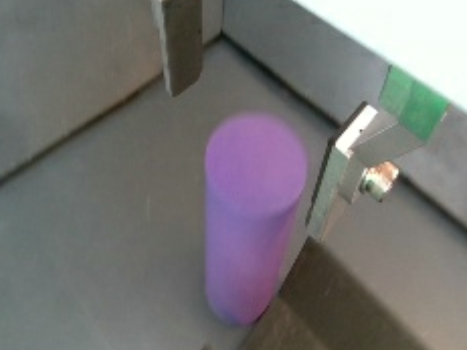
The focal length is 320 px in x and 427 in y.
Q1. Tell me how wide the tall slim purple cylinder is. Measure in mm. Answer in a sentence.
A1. From the image, the width of the tall slim purple cylinder is estimated at 42 mm.

